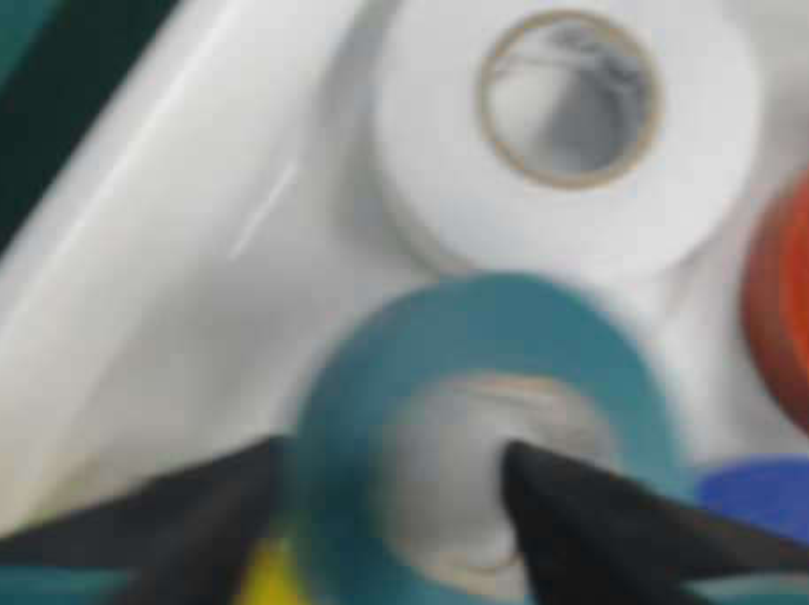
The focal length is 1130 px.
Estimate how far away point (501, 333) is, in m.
0.173
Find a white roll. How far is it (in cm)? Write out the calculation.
Pixel: (572, 140)
Endpoints: (376, 141), (756, 141)
Apparent size = 756 - 376 = 380 px
Physical size ~ 7.5 cm
Depth = focal length * physical size / apparent size = 1130 * 7.5 / 380 = 22.3 cm
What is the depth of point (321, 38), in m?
0.226
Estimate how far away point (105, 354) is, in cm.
21.9
